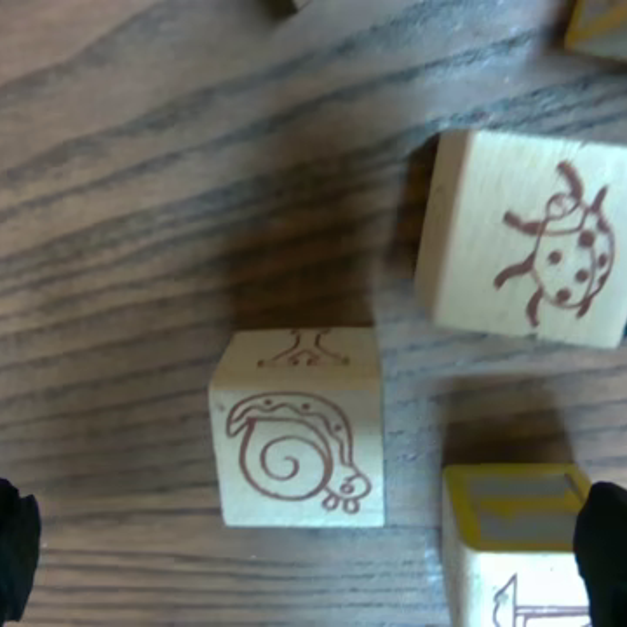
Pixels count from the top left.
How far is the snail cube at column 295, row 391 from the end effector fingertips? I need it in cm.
2.1 centimeters.
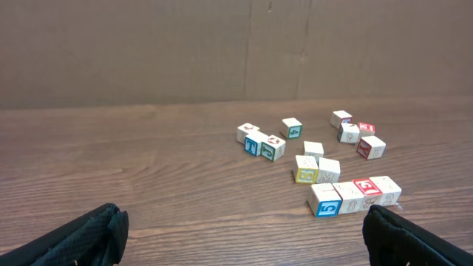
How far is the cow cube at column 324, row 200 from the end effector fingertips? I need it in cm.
23.6 centimeters.
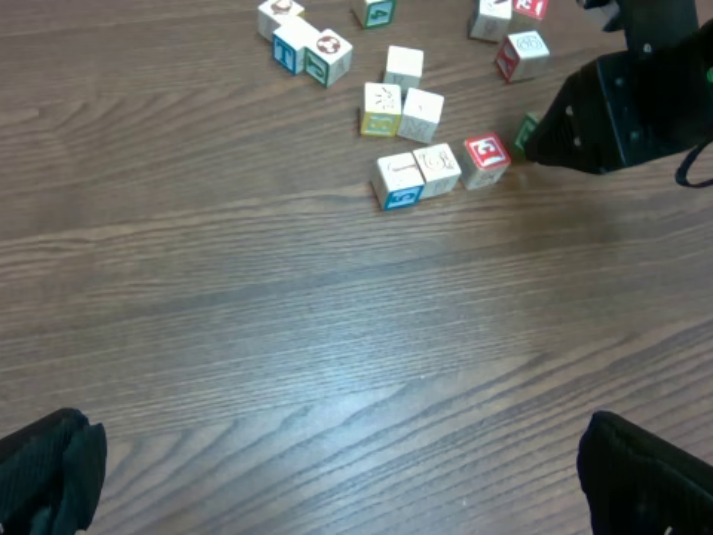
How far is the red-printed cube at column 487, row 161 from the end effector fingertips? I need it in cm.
33.3 centimeters.
